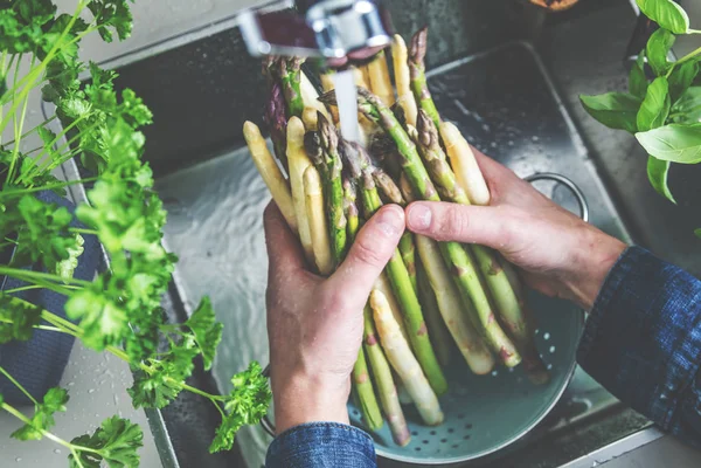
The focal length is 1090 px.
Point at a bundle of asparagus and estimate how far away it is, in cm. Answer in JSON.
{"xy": [420, 263], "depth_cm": 70.3}
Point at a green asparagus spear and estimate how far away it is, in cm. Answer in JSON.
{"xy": [446, 249], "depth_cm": 67.6}
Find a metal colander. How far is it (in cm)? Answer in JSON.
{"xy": [497, 391], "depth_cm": 72.1}
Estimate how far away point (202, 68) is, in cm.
73.2
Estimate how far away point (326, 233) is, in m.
0.658
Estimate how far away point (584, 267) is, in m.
0.674
